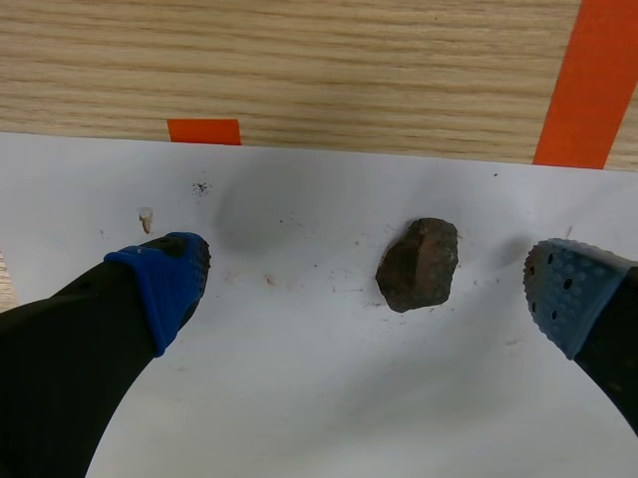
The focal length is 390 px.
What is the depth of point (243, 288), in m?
0.13
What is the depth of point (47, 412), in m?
0.06
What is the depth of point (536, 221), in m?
0.12
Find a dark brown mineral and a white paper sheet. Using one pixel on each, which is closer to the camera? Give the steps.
Dark brown mineral: at (415, 271), depth ≈ 10.6 cm
White paper sheet: at (295, 377), depth ≈ 14.9 cm
Depths: 10.6 < 14.9
Closer to the camera: dark brown mineral
